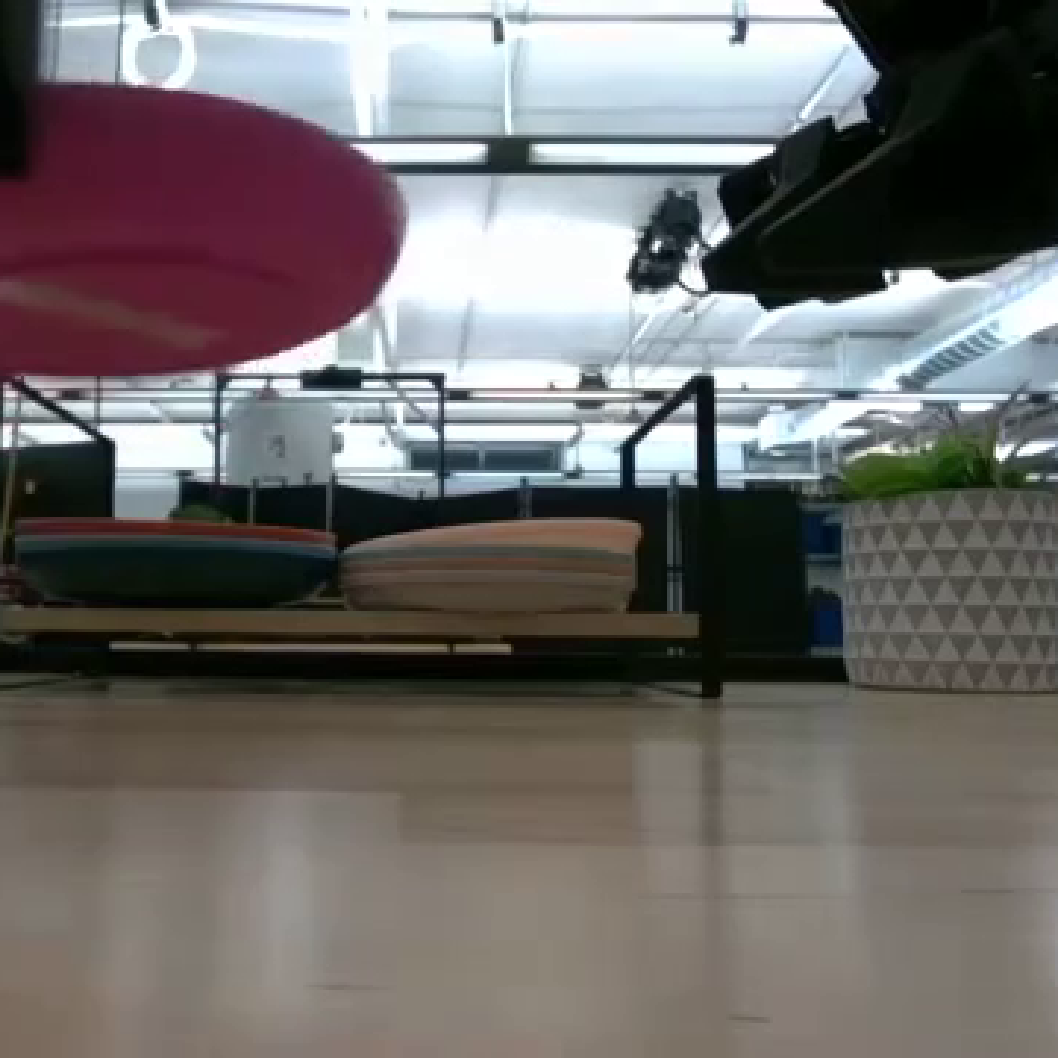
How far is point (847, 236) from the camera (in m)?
0.27
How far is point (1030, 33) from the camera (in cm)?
27.4
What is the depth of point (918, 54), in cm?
30.8
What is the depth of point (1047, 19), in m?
0.27
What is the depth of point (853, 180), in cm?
26.3
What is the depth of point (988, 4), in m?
0.28
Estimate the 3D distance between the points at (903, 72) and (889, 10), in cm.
2.1
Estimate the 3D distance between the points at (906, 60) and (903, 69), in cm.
0.3
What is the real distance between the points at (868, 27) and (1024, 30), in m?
0.05
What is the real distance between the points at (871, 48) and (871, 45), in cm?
0.1
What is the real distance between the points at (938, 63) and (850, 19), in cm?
6.0
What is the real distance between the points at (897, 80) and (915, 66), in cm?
0.8
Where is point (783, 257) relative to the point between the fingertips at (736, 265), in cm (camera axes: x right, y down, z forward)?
0.8, 0.2, -1.5
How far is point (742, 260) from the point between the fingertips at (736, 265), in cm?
1.7
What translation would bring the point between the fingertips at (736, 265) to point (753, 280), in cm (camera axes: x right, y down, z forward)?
1.1, 0.0, 1.6
